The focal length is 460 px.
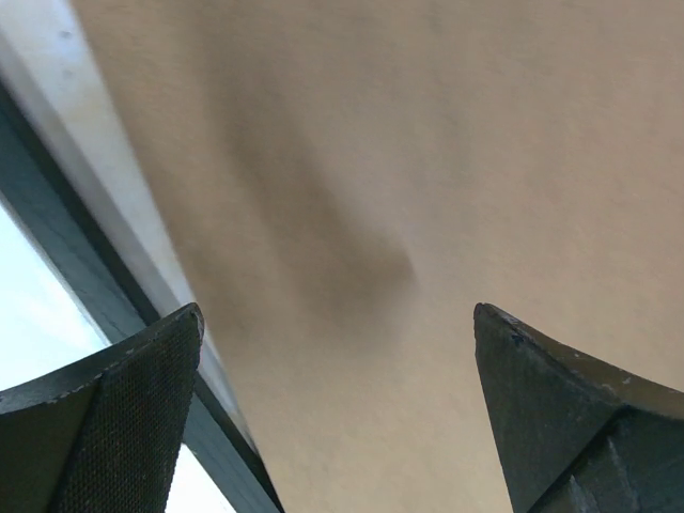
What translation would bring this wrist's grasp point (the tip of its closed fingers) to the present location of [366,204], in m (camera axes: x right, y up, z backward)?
(0.010, 0.039, -0.028)

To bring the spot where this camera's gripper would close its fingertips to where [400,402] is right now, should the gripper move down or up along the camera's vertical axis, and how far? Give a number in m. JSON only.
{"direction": "down", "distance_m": 0.045}

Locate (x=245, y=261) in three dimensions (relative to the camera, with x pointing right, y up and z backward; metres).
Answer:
(-0.036, -0.002, -0.174)

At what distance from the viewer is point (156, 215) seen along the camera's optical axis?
0.537 ft

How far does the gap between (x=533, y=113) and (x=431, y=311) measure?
8.8cm

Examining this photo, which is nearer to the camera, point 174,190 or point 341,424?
point 174,190

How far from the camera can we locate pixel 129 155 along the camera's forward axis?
0.514ft

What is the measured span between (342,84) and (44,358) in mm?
148

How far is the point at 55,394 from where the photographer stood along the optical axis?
0.076 meters

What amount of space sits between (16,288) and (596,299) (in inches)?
9.27

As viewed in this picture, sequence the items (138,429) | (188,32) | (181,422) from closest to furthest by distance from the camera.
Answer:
(138,429)
(181,422)
(188,32)

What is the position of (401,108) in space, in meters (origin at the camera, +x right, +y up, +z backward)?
(0.022, 0.054, -0.170)

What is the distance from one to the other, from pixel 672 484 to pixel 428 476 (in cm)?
17.4

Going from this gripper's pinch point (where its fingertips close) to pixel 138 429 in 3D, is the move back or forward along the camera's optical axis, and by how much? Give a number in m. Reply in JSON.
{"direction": "back", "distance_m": 0.050}

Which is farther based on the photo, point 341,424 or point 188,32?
point 341,424

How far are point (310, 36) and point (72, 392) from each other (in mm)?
132

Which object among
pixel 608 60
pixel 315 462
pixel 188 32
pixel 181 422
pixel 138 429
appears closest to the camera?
pixel 138 429

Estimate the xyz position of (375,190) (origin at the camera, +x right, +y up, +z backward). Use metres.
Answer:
(0.013, 0.025, -0.177)

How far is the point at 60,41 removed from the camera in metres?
0.144

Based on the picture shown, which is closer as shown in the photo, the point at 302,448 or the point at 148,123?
the point at 148,123

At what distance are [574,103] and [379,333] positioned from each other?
12.0 cm

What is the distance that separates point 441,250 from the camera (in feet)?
0.619

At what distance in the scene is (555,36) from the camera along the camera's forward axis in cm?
17.3

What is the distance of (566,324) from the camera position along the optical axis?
209mm

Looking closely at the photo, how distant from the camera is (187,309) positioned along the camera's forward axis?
138 millimetres

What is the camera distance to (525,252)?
19.5 cm

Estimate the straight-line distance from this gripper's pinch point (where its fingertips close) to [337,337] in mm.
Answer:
44
